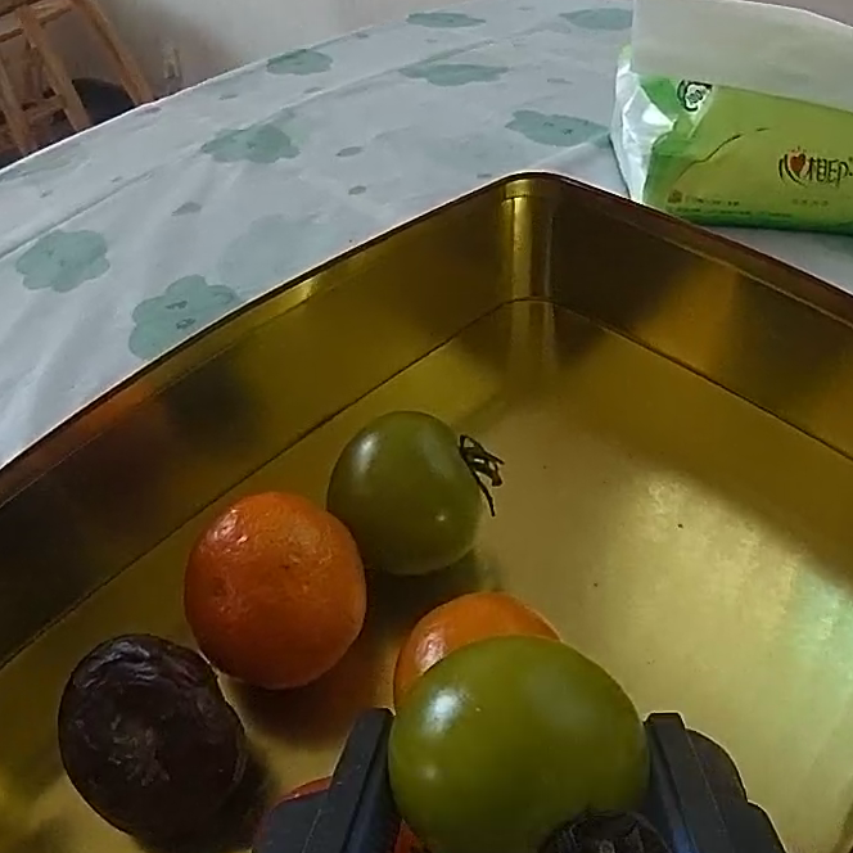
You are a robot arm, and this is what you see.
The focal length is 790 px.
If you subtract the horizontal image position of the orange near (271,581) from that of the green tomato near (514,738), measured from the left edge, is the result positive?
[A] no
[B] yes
[B]
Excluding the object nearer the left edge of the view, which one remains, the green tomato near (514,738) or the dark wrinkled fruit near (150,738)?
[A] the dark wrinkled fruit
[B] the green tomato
[B]
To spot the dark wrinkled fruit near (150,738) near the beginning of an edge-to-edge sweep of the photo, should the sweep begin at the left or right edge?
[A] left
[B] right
[A]
